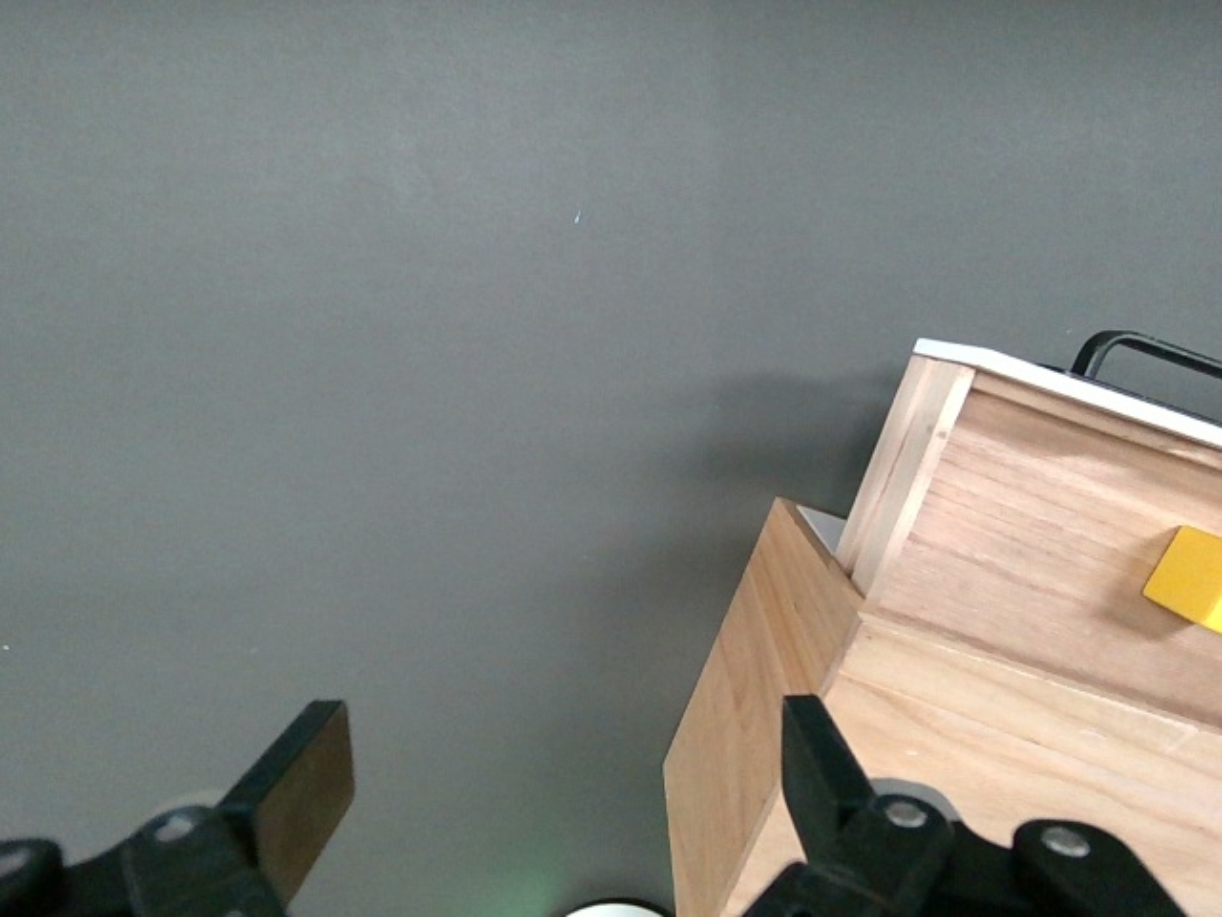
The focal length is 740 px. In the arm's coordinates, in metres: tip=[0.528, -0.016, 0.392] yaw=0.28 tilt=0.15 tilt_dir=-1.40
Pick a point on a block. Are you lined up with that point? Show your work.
Block: at (1186, 583)
Where the gripper would land: (611, 424)
Error right in the image ~ 0.338 m
Error up in the image ~ -0.075 m
Image right, in the arm's axes = (cos(yaw), sin(yaw)) = (cos(0.28), sin(0.28)) = (0.961, 0.276)
Image up, in the arm's axes = (-sin(yaw), cos(yaw)) = (-0.276, 0.961)
Move = error right * image right + error up * image up = 0.338 * (0.961, 0.276) + (-0.075) * (-0.276, 0.961) = (0.346, 0.021) m
New position = tip + move = (0.528, -0.016) + (0.346, 0.021) = (0.874, 0.005) m
Length of the move = sqrt(0.346**2 + 0.021**2) = 0.347 m
Lined up (within 0.02 m)? 0.347 >= 0.02, so no
